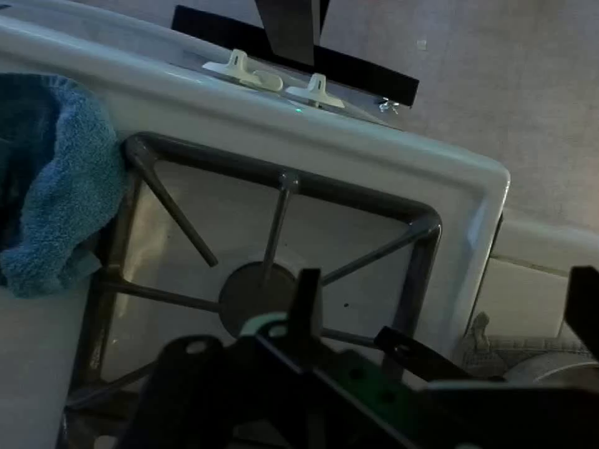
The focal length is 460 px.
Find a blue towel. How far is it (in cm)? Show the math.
Position in the image: (40, 159)
Edges: (42, 75), (42, 294)
Span in the image = 294 - 75 = 219 px
True span ≈ 15.8 cm
Distance from the camera = focal length × true span / span in the image = 460 × 15.8 / 219 = 33.2 cm
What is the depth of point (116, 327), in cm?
38.2
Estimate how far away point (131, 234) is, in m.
0.373
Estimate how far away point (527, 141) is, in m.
1.321
